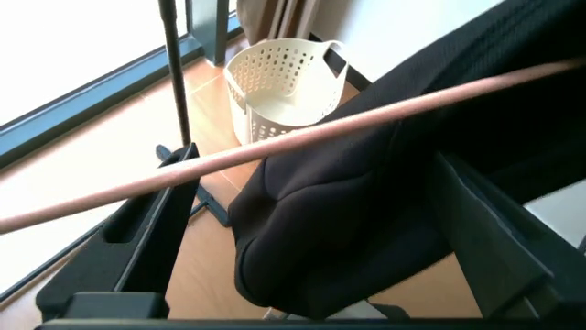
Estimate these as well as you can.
[INFO] direct distance the surface at (306, 117)–the surface at (446, 267): 0.85 m
[INFO] range to the surface at (145, 58): 1.31 m
[INFO] front-most of the surface at (306, 117), the surface at (453, 17): the surface at (453, 17)
[INFO] more distant: the surface at (446, 267) or the surface at (357, 59): the surface at (357, 59)
[INFO] viewer distance to the surface at (134, 141): 1.17 m
